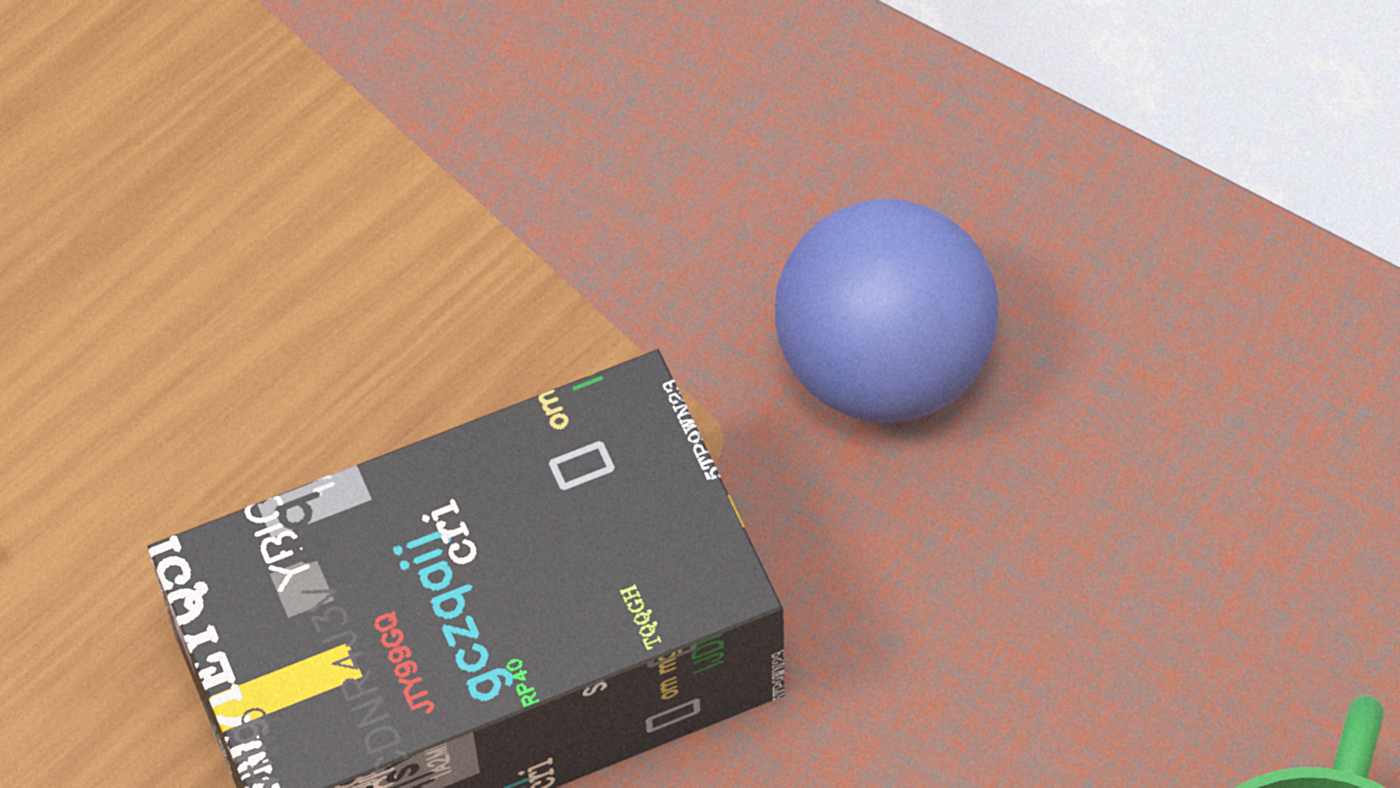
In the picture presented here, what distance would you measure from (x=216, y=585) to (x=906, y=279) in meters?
0.22

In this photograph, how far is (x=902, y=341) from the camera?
4.221 ft

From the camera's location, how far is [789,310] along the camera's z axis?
130.3 cm

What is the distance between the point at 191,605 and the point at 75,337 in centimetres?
14.4

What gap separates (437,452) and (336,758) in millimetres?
98

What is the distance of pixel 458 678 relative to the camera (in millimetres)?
1234

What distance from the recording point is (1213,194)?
137.3 cm

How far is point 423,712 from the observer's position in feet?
4.03

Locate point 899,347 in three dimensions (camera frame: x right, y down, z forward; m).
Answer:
(0.058, -0.014, 1.287)

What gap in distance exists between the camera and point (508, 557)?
1251 mm

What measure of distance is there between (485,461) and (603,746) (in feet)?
0.29

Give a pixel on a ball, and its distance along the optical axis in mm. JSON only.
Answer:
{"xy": [886, 310], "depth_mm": 1285}

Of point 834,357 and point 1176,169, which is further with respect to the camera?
point 1176,169

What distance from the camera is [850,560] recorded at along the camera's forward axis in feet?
4.32

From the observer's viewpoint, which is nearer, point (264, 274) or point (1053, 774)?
point (1053, 774)

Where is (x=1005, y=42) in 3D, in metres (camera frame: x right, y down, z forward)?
(0.165, -0.190, 2.391)

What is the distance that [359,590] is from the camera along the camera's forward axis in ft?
4.09
